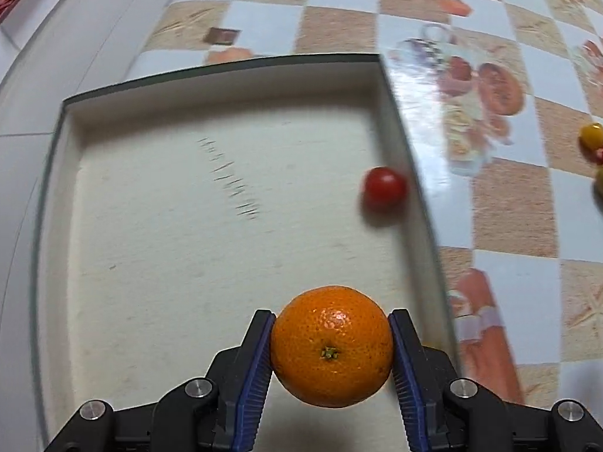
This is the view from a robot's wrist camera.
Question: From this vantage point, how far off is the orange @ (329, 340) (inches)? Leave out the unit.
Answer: 3.8

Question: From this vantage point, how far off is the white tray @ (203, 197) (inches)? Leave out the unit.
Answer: 7.8

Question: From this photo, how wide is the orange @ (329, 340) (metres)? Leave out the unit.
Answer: 0.036

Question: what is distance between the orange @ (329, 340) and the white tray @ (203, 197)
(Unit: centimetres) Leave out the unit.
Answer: 13.4

